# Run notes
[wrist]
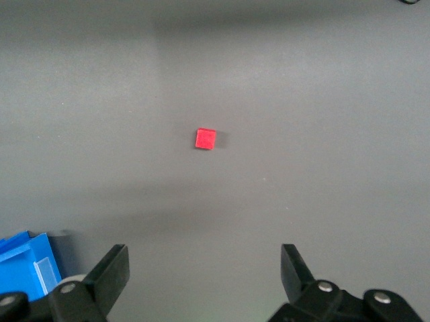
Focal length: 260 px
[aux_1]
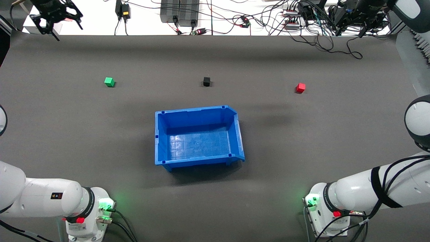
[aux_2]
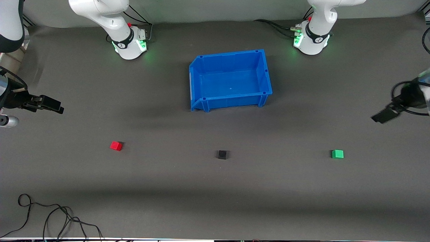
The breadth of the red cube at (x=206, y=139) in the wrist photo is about 1.5 in.
